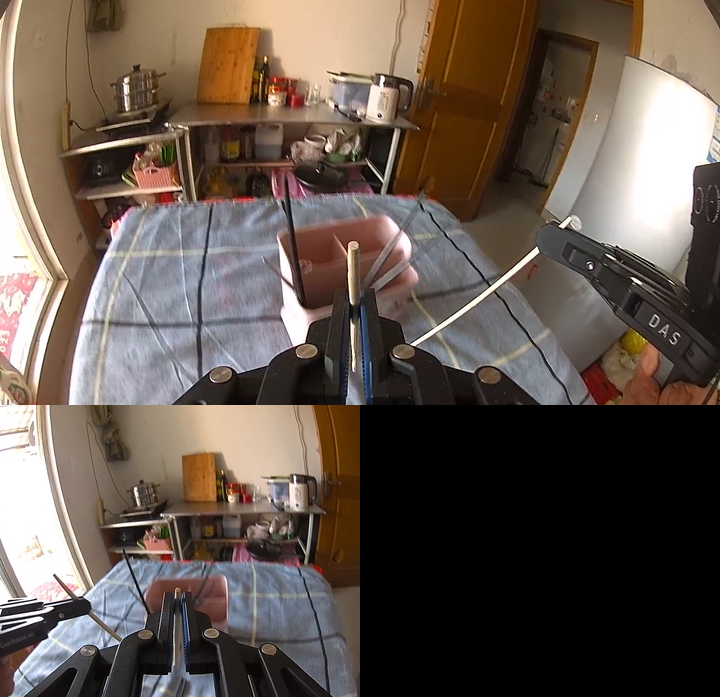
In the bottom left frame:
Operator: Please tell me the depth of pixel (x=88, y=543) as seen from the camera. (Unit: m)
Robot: Pixel (x=88, y=543) sits about 1.504 m away.
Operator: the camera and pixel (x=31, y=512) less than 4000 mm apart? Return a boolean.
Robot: True
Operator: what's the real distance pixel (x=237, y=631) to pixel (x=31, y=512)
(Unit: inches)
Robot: Estimated: 139.5 in.
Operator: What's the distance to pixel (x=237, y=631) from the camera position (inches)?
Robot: Around 14.7 in.
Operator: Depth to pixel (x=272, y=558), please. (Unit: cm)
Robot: Looks like 124.9 cm.
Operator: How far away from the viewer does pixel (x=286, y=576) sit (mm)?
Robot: It's about 505 mm away.
